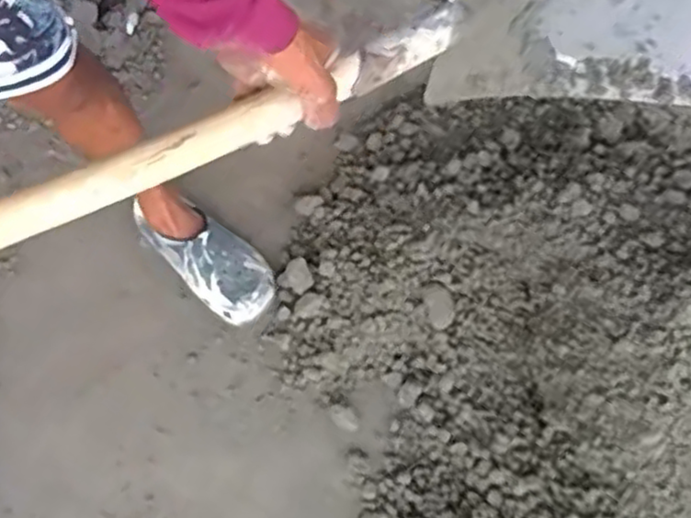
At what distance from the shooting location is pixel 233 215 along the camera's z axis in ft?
3.853

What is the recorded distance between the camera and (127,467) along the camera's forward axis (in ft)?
3.118

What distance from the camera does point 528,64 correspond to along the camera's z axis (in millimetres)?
776

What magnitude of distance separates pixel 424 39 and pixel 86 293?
68.7 centimetres

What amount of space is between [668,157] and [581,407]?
1.059 ft

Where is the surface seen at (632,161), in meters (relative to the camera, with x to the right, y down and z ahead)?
(0.342, -0.131, 0.994)

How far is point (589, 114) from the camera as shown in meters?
1.057

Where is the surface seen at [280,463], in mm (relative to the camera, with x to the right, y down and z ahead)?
(-94, 259, 987)

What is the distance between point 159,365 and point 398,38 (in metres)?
0.618

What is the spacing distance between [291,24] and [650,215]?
1.924 feet

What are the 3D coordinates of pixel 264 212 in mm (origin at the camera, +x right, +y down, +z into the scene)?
(-136, -77, 1173)

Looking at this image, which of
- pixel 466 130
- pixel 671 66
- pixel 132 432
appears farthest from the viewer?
pixel 466 130

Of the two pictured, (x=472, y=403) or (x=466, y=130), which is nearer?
(x=472, y=403)

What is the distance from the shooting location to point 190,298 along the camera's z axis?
1.073 meters

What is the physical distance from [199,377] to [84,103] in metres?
0.468

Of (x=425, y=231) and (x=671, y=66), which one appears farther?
(x=425, y=231)

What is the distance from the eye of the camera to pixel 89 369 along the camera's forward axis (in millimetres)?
1011

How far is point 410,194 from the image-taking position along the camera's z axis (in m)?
1.100

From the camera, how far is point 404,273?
1029mm

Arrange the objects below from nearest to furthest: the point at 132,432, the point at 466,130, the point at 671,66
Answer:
the point at 671,66 < the point at 132,432 < the point at 466,130

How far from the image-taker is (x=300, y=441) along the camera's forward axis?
100.2 cm

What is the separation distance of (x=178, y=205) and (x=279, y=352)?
250 mm

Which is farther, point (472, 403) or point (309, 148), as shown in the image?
point (309, 148)
